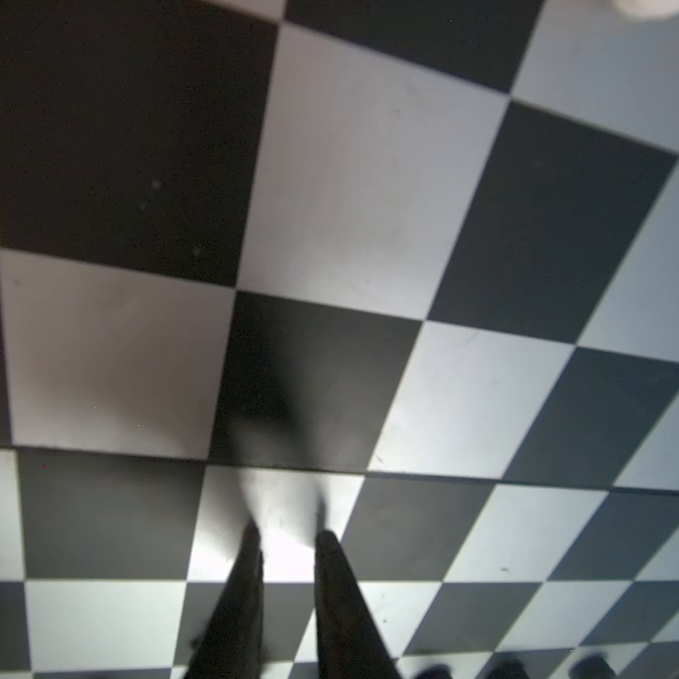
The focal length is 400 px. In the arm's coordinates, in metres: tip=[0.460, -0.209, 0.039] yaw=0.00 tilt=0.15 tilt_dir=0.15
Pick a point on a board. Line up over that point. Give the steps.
Board: pixel (129, 162)
Going straight down, the gripper lands at: (284, 544)
Gap right in the picture ≈ -0.022 m
Gap up in the picture ≈ 0.082 m
Picture right, in the arm's axes = (cos(yaw), sin(yaw)) = (cos(0.00), sin(0.00)) = (1.000, 0.000)
Picture up, in the arm's axes = (-sin(yaw), cos(yaw)) = (0.000, 1.000)
Move = gap right × picture right + gap up × picture up = -0.022 × (1.000, 0.000) + 0.082 × (0.000, 1.000) = (-0.022, 0.082) m
New position = tip + move = (0.460, -0.209) + (-0.022, 0.082) = (0.438, -0.127) m
Distance to move = √((-0.022)² + 0.082²) = 0.085 m
Lined up before the move (within 0.02 m)? 0.085 ≥ 0.02, so no
